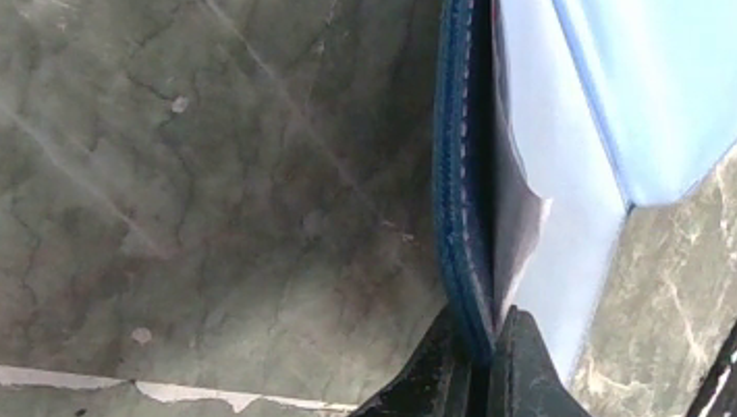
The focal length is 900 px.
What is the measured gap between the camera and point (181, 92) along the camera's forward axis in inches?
5.15

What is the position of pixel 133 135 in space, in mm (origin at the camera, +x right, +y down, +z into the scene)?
(-31, -10, 130)

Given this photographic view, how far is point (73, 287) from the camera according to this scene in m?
0.134

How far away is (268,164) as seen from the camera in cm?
14.4

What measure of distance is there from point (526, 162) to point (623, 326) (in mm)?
96

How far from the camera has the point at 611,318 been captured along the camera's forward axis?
225 mm

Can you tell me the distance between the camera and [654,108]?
0.166 m

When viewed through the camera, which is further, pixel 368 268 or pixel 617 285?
pixel 617 285

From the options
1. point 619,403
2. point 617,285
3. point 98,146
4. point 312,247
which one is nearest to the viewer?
point 98,146

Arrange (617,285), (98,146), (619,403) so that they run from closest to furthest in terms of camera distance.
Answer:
(98,146) → (617,285) → (619,403)

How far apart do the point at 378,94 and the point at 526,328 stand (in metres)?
0.048

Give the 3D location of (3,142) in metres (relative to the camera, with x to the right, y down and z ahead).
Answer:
(-0.044, -0.008, 0.120)

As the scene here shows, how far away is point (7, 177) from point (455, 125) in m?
0.058

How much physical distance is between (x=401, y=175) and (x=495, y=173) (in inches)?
0.92

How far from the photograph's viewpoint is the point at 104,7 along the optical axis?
0.121 metres

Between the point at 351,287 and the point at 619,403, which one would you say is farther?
the point at 619,403

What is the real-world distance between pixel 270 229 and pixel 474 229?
0.119ft

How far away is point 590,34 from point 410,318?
0.065m

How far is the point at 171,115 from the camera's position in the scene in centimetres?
13.1

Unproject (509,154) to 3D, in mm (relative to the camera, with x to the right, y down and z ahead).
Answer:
(23, -9, 145)

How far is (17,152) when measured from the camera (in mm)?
122

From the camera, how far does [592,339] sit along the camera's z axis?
8.76 inches
